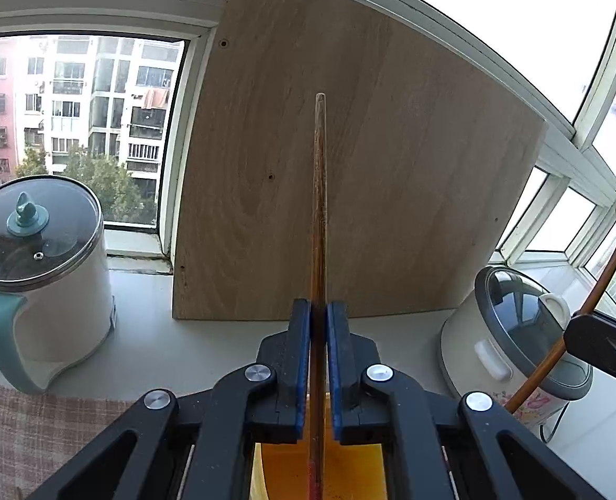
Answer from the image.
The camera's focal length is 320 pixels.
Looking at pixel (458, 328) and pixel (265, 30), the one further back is pixel (458, 328).
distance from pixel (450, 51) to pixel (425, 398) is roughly 38.8 cm
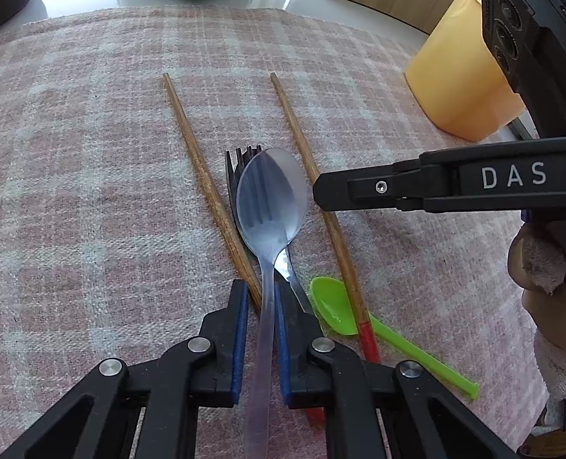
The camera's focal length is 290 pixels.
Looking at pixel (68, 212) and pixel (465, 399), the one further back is pixel (465, 399).
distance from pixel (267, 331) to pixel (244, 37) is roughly 21.9 cm
